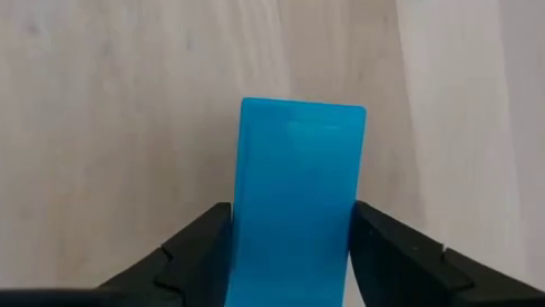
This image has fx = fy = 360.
Could you tell me how far apart the bright light-blue plastic block seen at (295, 203) and the surface at (288, 155) really are? Use inches. Digits only.
0.5
Determine whether the bright light-blue plastic block seen at (295, 203) is positioned at a distance of less than 6 in from the camera. (yes/no)
Yes.
If I drew a straight line from the surface at (428, 26) to the surface at (266, 26), how long would it be? Use inches. Digits only.
2.6
Verify: the surface at (411, 145) has smaller depth from the camera than the surface at (134, 258). (yes/no)
No.
The surface at (288, 155) or the surface at (266, 26): which one is nearer the camera?
surface at (288, 155)
